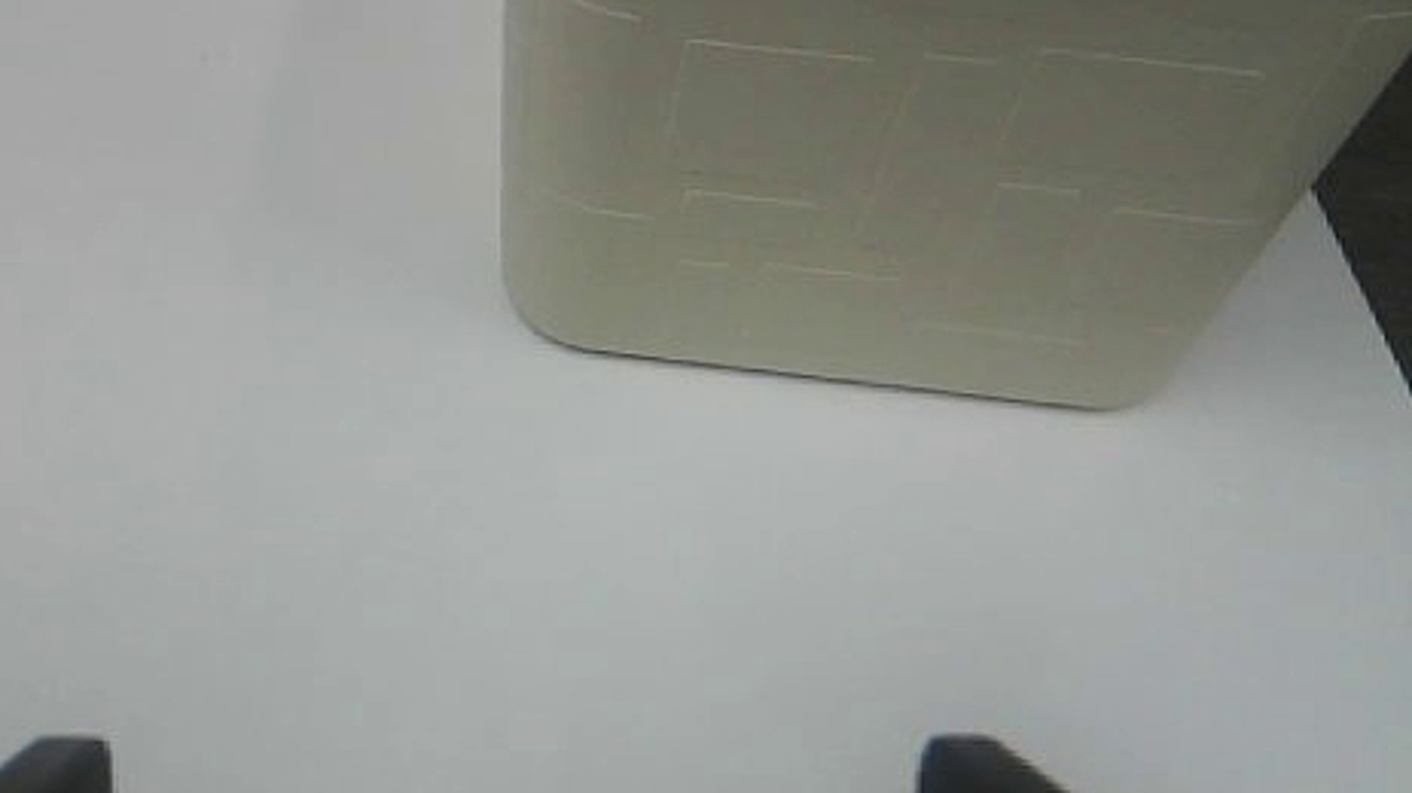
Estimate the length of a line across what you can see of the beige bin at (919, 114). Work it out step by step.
Physical size ≈ 21.0 cm
Edges: (504, 93), (1379, 93)
Apparent size = 1379 - 504 = 875 px
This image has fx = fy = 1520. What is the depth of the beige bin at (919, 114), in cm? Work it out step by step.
Distance from the camera = focal length × physical size / apparent size = 1520 × 21.0 / 875 = 36.5 cm
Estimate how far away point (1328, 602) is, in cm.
43.8
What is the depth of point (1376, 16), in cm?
34.1
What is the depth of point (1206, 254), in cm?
40.5
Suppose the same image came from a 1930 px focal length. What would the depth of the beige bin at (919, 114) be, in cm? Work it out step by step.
Distance from the camera = focal length × physical size / apparent size = 1930 × 21.0 / 875 = 46.3 cm
